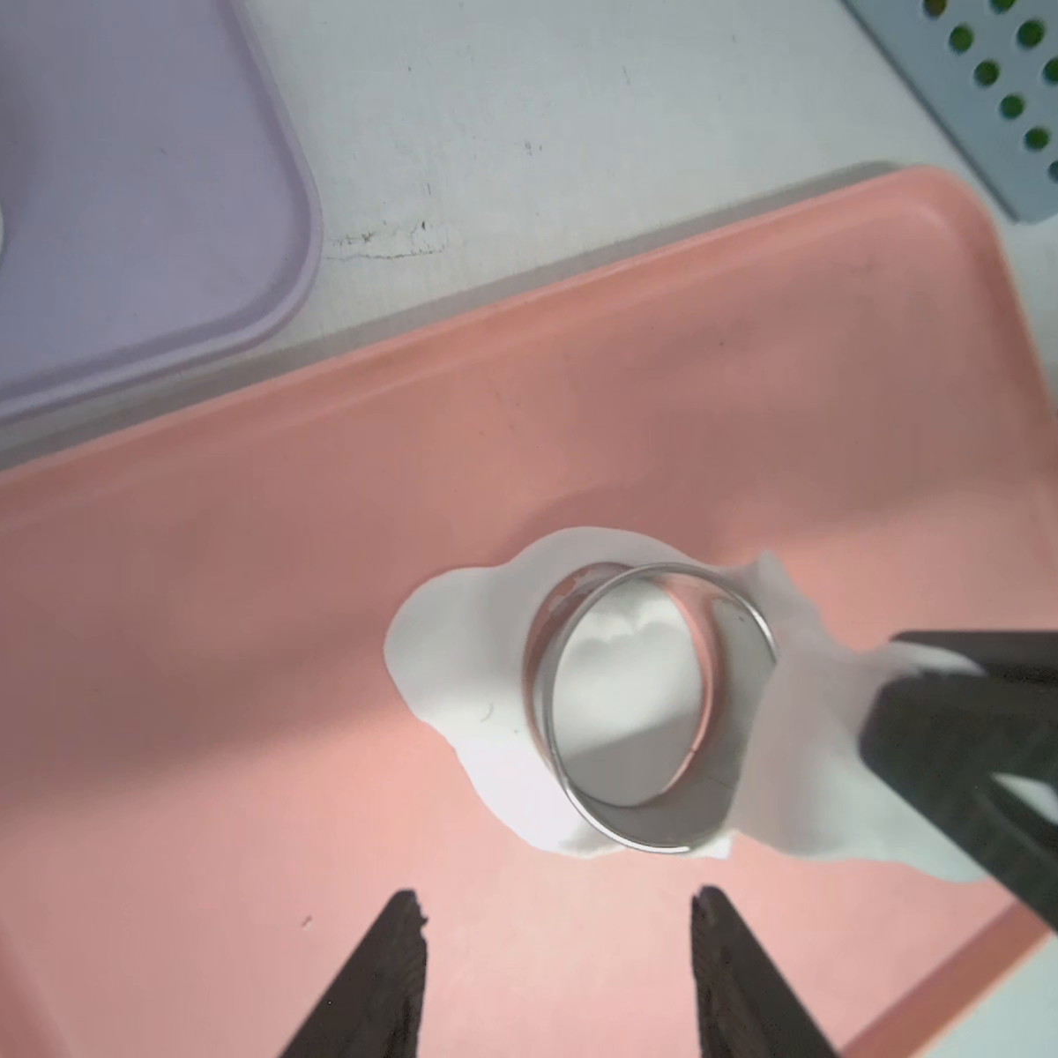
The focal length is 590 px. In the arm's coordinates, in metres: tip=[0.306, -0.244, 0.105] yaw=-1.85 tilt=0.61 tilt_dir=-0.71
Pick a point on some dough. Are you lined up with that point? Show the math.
Dough: pixel (457, 680)
Spot straight below the gripper: (434, 755)
Gap right in the picture ~ 0.007 m
Gap up in the picture ~ 0.021 m
Picture right, in the arm's axes = (cos(yaw), sin(yaw)) = (cos(-1.85), sin(-1.85)) = (-0.276, -0.961)
Picture up, in the arm's axes = (-sin(yaw), cos(yaw)) = (0.961, -0.276)
Move = gap right * picture right + gap up * picture up = 0.007 * (-0.276, -0.961) + 0.021 * (0.961, -0.276) = (0.018, -0.013) m
Target = tip + move = (0.306, -0.244) + (0.018, -0.013) = (0.324, -0.257) m
Distance to move = sqrt(0.018**2 + (-0.013)**2) = 0.022 m
Lined up (within 0.02 m)? 0.022 >= 0.02, so no
